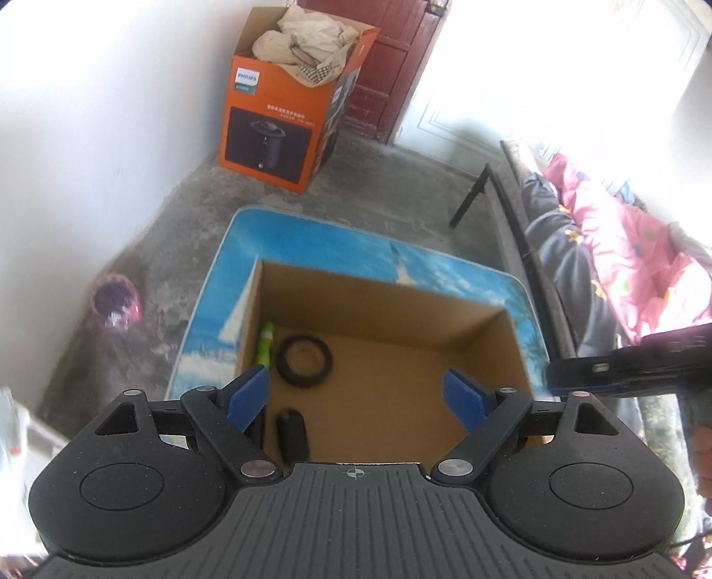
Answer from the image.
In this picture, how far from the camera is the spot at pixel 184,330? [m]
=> I'd estimate 0.817 metres.
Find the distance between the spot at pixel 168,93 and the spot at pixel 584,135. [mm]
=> About 2197 millimetres, straight-line.
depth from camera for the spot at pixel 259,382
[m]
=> 0.118 metres from the camera.
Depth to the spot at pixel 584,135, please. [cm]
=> Approximately 155.4 centimetres.
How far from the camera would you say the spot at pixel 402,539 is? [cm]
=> Close to 4.3 centimetres.
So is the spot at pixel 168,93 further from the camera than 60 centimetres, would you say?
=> yes
